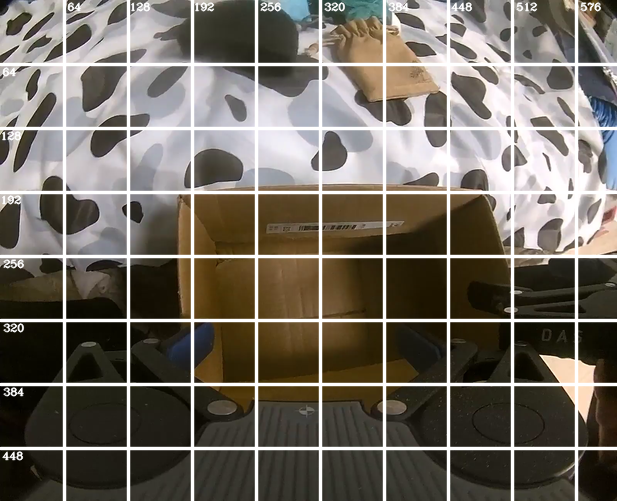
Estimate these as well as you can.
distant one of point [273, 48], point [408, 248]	Point [408, 248]
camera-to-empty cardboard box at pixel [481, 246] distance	23.0 centimetres
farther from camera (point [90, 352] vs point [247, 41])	Point [247, 41]
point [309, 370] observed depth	31.0 centimetres
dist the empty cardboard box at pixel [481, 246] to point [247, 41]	28.6 centimetres
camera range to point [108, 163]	19.7 centimetres
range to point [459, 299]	26.2 centimetres
